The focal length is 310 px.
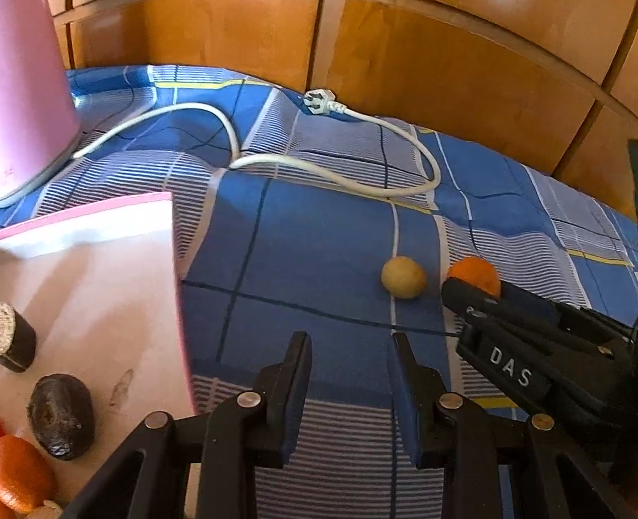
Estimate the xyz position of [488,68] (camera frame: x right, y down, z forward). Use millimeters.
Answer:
(198, -231, 278)

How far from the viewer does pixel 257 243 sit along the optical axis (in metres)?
0.20

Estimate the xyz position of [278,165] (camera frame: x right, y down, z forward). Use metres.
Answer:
(-0.032, -0.071, 0.227)

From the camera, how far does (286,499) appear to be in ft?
0.36

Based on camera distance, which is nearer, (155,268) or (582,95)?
(155,268)

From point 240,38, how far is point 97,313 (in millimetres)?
321

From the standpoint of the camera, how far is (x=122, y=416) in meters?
0.12

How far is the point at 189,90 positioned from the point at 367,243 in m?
0.29

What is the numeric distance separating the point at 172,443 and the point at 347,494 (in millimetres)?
94

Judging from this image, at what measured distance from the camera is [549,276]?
0.21 meters

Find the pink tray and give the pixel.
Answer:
(78, 225)

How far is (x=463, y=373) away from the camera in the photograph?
0.16m

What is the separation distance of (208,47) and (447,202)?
326mm

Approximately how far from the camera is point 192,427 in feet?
0.24

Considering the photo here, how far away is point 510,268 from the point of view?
221mm

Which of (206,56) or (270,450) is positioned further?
(206,56)

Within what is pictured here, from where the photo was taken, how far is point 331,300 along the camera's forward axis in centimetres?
18.3
